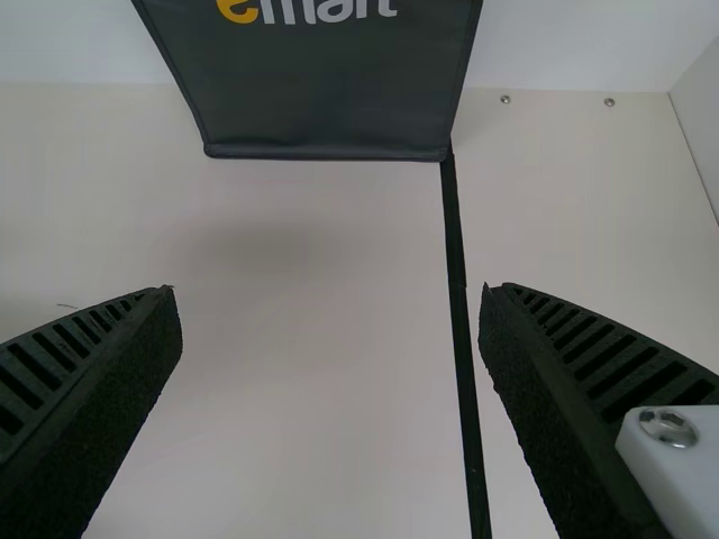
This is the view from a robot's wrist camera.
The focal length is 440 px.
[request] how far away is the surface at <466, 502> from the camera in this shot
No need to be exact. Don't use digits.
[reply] Fifteen inches
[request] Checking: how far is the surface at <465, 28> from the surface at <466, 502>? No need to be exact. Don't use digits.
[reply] Sixteen inches
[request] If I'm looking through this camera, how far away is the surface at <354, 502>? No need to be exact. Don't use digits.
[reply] Fifteen inches
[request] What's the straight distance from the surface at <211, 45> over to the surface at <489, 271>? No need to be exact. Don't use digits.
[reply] Fourteen inches
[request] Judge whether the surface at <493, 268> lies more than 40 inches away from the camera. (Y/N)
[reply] N
